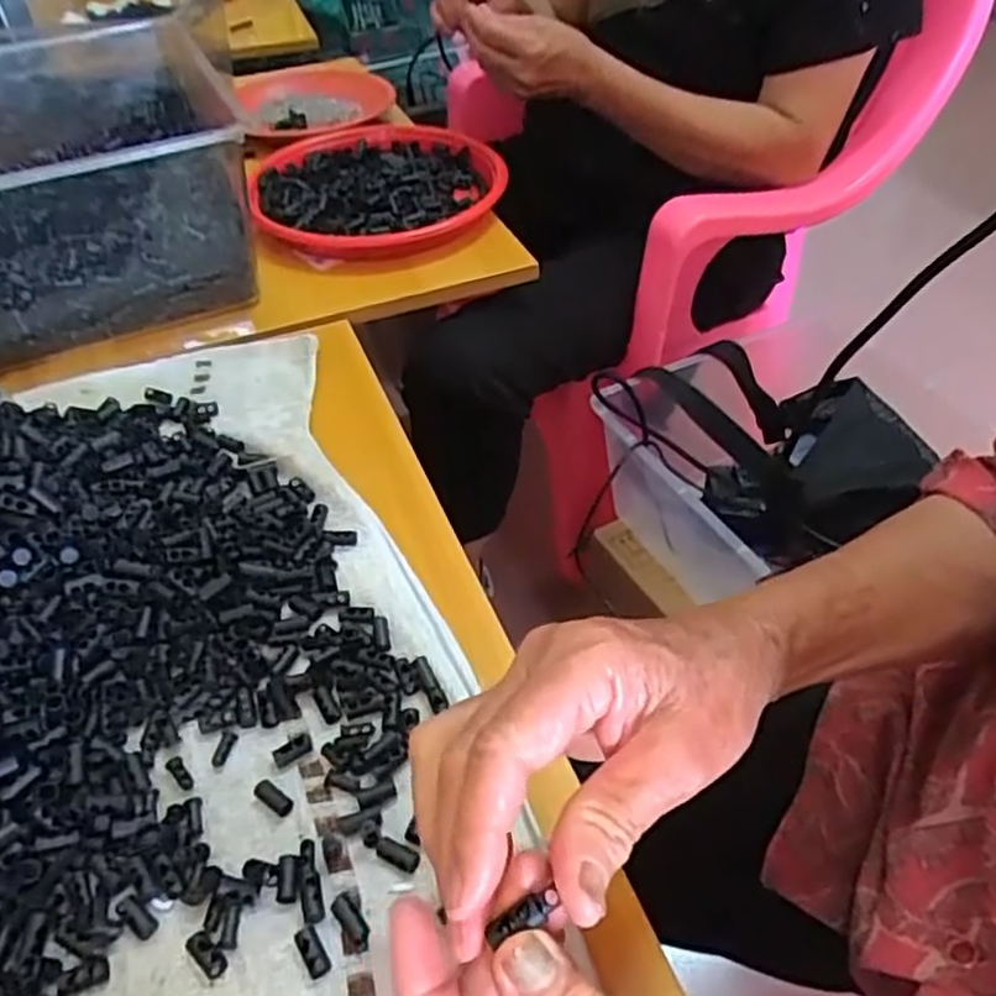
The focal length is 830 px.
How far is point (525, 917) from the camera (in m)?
0.25
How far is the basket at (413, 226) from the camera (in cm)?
80.9
